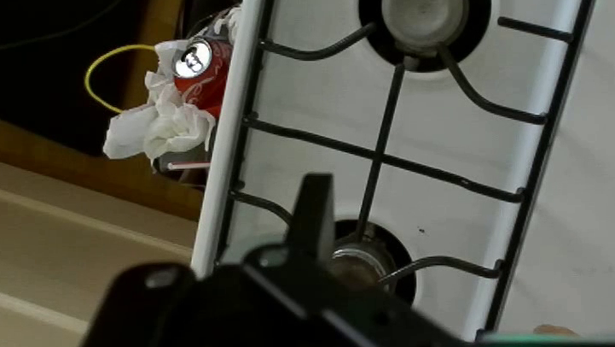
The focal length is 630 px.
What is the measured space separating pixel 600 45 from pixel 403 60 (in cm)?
14.2

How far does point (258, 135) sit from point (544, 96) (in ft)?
0.732

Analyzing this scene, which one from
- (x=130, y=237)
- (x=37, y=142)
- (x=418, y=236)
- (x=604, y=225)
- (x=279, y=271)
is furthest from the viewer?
(x=37, y=142)

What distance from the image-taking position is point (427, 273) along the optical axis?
49.3cm

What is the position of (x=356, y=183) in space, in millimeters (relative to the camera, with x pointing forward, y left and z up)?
(501, -40, -8)

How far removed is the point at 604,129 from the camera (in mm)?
417

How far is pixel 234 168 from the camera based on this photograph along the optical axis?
509 millimetres

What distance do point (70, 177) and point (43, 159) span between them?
0.275 feet

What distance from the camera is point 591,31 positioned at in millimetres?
407

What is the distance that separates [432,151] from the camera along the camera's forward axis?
47.9 cm

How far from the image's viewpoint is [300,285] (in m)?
0.109

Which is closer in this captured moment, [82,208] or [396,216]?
[396,216]

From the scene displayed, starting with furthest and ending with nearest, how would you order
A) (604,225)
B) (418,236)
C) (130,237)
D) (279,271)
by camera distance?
(130,237), (418,236), (604,225), (279,271)

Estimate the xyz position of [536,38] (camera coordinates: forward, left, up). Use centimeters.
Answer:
(43.2, -16.6, 9.8)

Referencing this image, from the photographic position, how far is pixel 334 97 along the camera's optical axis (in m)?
0.490

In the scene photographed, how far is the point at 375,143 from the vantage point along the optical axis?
49.1cm

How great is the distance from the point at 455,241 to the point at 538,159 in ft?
0.310

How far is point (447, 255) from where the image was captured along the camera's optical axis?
49.1 cm

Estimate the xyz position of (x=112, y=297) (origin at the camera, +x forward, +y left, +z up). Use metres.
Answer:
(0.109, 0.032, -0.020)

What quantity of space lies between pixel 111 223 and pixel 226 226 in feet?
3.181

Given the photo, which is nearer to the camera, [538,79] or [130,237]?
[538,79]

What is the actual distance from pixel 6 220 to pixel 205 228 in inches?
38.43

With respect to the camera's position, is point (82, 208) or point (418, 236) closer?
point (418, 236)
